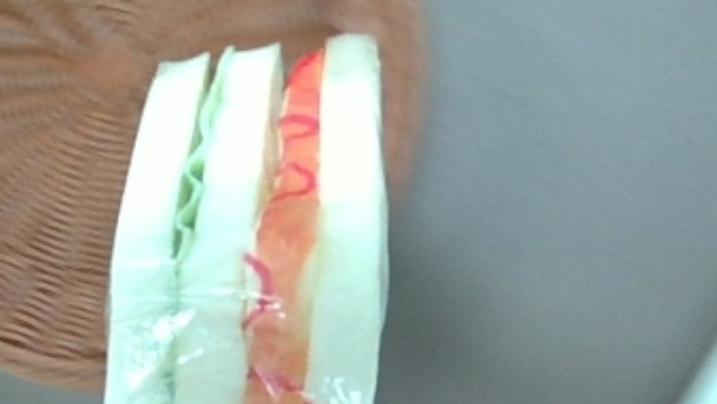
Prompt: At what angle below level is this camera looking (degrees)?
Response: approx. 83 degrees

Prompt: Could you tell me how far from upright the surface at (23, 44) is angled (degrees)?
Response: approx. 87 degrees

